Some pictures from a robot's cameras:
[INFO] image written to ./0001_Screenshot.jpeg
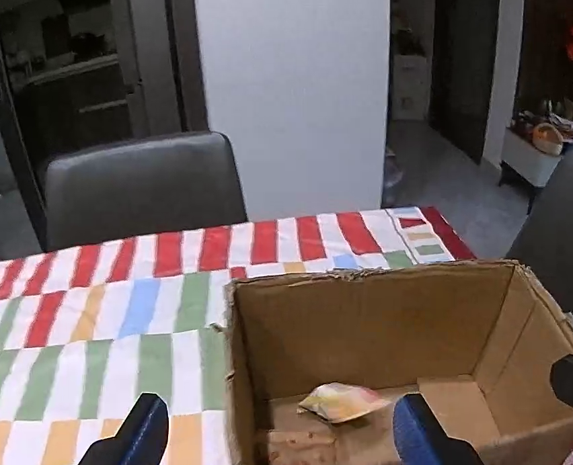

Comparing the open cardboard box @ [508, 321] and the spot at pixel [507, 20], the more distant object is the spot at pixel [507, 20].
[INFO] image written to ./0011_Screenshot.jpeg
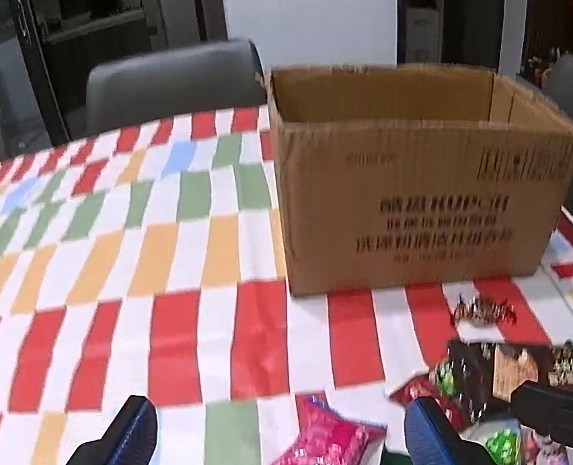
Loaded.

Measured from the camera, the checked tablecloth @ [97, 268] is 39.2cm away.
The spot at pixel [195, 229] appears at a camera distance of 42.9cm.
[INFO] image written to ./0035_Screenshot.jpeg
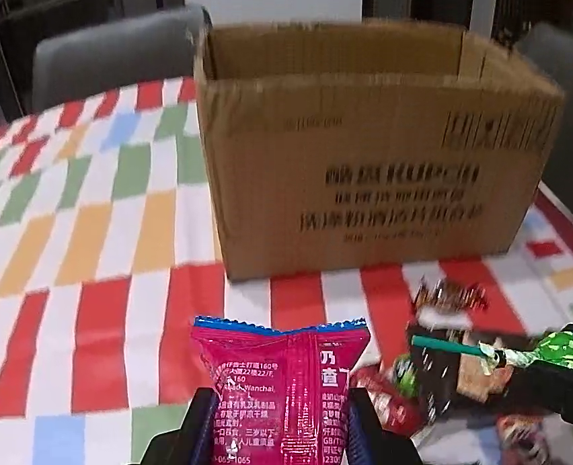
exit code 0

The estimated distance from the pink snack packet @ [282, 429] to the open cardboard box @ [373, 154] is 17.3cm.
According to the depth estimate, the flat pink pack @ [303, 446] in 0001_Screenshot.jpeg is 30.8cm from the camera.
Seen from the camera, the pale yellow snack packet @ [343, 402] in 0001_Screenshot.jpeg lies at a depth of 32.7cm.
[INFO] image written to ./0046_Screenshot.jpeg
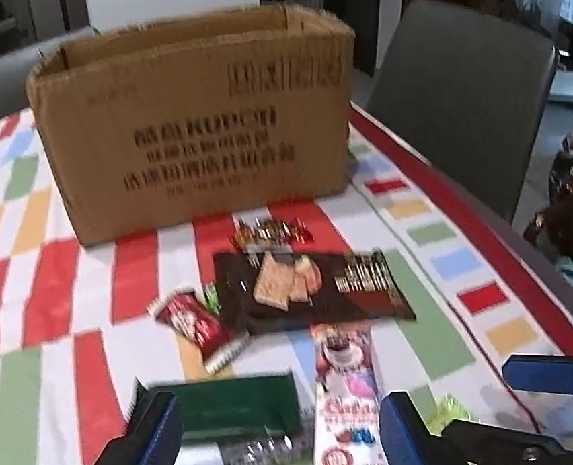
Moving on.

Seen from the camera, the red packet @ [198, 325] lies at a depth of 23.7cm.
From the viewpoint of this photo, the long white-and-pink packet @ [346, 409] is 18.7cm away.
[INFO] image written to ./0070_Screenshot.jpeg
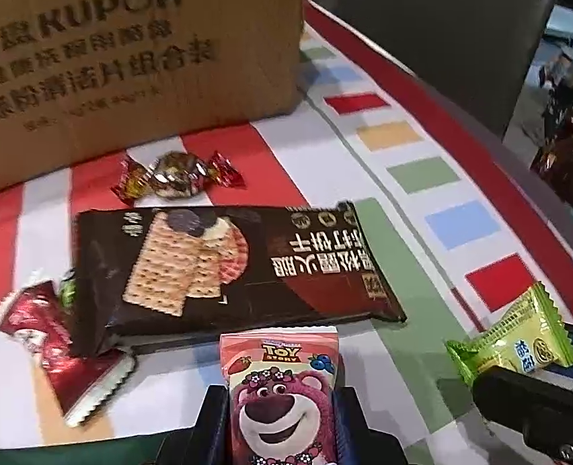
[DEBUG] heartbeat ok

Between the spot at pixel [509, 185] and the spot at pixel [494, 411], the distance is 16.4cm.
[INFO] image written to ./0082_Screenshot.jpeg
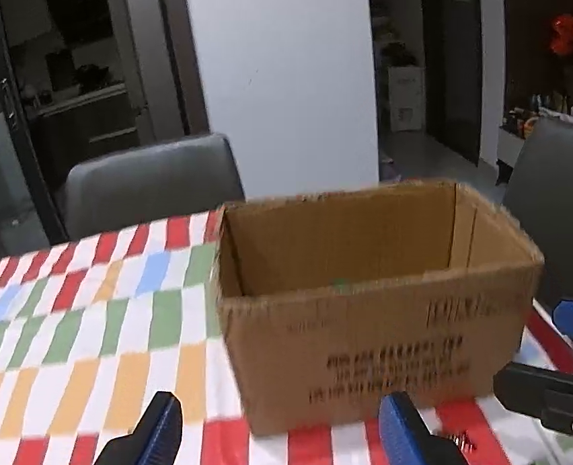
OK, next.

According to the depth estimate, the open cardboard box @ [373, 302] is 25.0cm from the camera.
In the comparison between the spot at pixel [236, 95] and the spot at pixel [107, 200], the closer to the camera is the spot at pixel [107, 200].
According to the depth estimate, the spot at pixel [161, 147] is 82.1cm from the camera.
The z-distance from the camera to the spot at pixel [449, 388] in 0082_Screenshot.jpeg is 30.8cm.
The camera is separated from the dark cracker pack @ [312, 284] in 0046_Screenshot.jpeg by 25.5cm.
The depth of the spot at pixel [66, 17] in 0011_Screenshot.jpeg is 301.5cm.
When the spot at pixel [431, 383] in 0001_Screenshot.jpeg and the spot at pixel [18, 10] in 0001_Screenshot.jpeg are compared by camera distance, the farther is the spot at pixel [18, 10] in 0001_Screenshot.jpeg.
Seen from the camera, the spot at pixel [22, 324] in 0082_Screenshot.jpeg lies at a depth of 50.3cm.
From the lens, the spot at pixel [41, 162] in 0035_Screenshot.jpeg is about 47.0cm away.
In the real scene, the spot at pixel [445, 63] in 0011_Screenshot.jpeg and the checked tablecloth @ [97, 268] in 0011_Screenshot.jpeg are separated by 365.7cm, point to point.
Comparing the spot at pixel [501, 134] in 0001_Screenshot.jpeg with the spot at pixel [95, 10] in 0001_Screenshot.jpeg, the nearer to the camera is the spot at pixel [501, 134] in 0001_Screenshot.jpeg.
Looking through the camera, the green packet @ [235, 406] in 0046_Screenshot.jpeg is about 19.6cm away.
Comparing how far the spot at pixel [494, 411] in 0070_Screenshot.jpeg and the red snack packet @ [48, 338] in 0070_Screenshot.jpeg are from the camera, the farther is the red snack packet @ [48, 338] in 0070_Screenshot.jpeg.
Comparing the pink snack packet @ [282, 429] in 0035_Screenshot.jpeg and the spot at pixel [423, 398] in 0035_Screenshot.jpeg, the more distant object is the spot at pixel [423, 398] in 0035_Screenshot.jpeg.
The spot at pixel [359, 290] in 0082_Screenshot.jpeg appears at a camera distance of 24.5cm.
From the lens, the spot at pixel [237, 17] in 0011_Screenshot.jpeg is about 127.4cm away.
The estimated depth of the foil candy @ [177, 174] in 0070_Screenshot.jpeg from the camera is 19.0cm.
